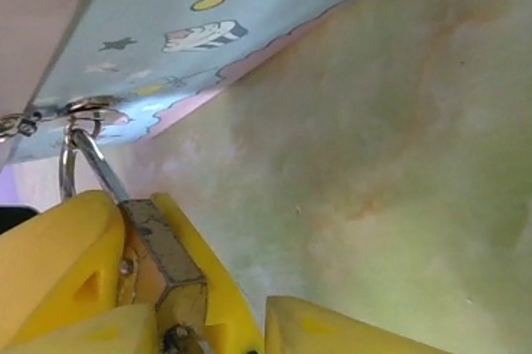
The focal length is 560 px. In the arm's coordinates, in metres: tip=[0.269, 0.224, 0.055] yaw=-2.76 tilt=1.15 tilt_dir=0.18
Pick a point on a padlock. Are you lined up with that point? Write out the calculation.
Padlock: at (158, 265)
Where the gripper would land, going straight down: (408, 265)
Offset right in the picture ≈ -0.010 m
Offset up in the picture ≈ 0.008 m
Picture right, in the arm's axes = (cos(yaw), sin(yaw)) = (cos(-2.76), sin(-2.76)) = (-0.928, -0.372)
Picture up, in the arm's axes = (-sin(yaw), cos(yaw)) = (0.372, -0.928)
Move = offset right * picture right + offset up * picture up = -0.010 * (-0.928, -0.372) + 0.008 * (0.372, -0.928) = (0.012, -0.004) m
New position = tip + move = (0.269, 0.224) + (0.012, -0.004) = (0.281, 0.220) m
Length of the move = sqrt(0.012^2 + (-0.004)^2) = 0.013 m
Lined up (within 0.02 m)? 0.013 < 0.02, so yes
